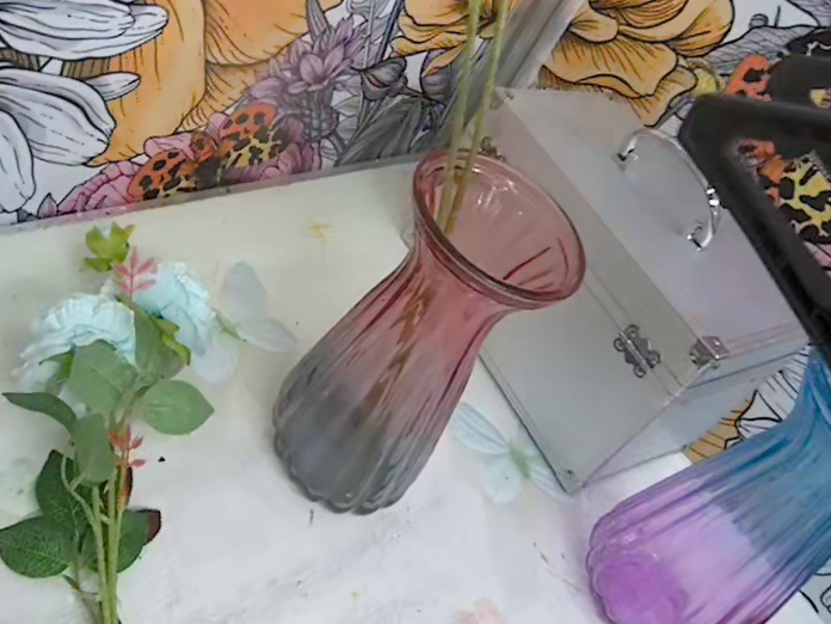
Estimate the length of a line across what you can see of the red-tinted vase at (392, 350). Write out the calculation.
Physical span: about 22.8 cm
Opposite edges: (287, 475), (534, 184)
Span in pixels = sqrt((534 - 287)^2 + (475 - 184)^2) = 382 px
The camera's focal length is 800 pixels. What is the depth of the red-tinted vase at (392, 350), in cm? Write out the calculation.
Depth = focal length * physical span / span in pixels = 800 * 22.8 / 382 = 47.7 cm
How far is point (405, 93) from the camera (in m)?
0.792
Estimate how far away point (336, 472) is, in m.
0.500
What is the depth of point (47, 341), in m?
0.458
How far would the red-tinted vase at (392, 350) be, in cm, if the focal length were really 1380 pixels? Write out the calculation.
Depth = focal length * physical span / span in pixels = 1380 * 22.8 / 382 = 82.4 cm
